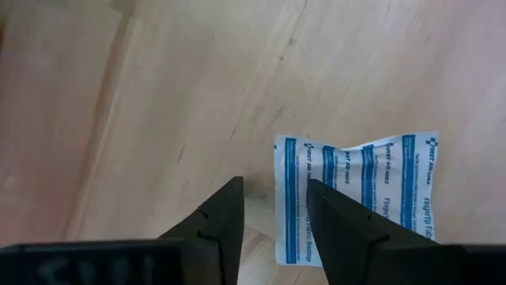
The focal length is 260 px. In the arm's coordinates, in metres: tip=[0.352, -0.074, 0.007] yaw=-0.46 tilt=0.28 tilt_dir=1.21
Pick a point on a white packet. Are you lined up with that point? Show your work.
White packet: pixel (380, 171)
Spot straight below the gripper: (279, 189)
Gap right in the image ≈ 0.041 m
Gap up in the image ≈ 0.009 m
Image right, in the arm's axes = (cos(yaw), sin(yaw)) = (cos(-0.46), sin(-0.46)) = (0.896, -0.444)
Image up, in the arm's axes = (-sin(yaw), cos(yaw)) = (0.444, 0.896)
Move = gap right × image right + gap up × image up = 0.041 × (0.896, -0.444) + 0.009 × (0.444, 0.896) = (0.041, -0.010) m
Goal = tip + move = (0.352, -0.074) + (0.041, -0.010) = (0.393, -0.084) m
Distance to move = √(0.041² + (-0.010)²) = 0.042 m
Lined up (within 0.02 m)? 0.042 ≥ 0.02, so no
